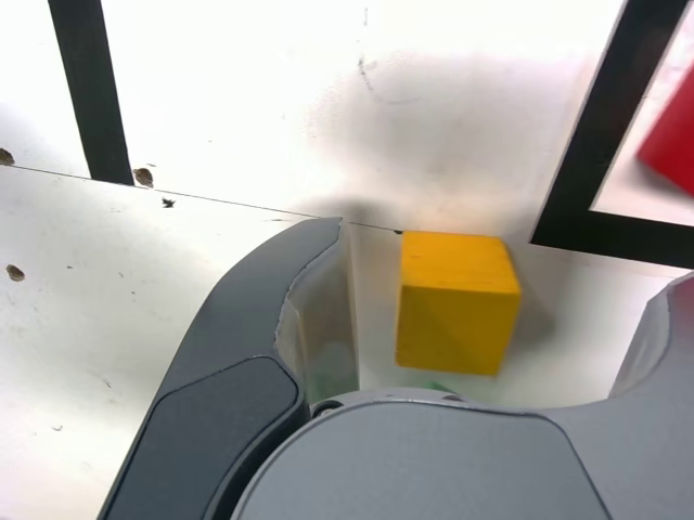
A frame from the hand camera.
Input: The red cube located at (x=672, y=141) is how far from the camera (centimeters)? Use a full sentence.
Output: Along the camera's viewing axis, the red cube located at (x=672, y=141) is 14.4 cm out.
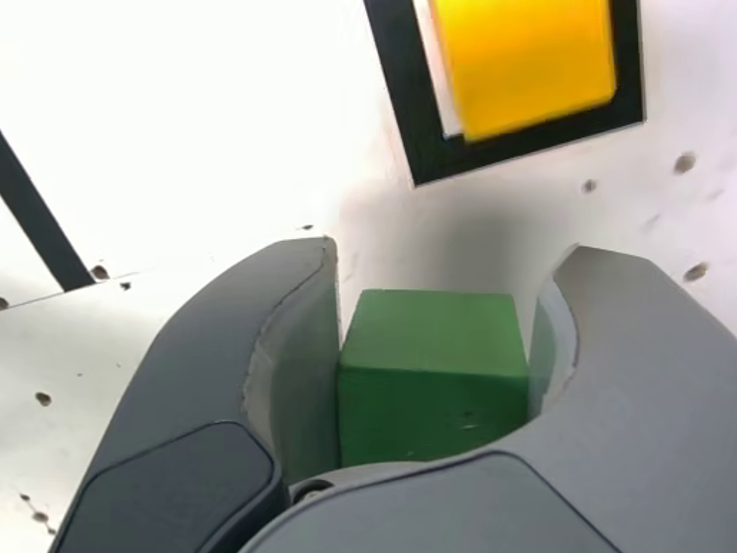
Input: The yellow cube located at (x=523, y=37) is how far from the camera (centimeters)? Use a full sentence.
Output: Along the camera's viewing axis, the yellow cube located at (x=523, y=37) is 18.2 cm out.
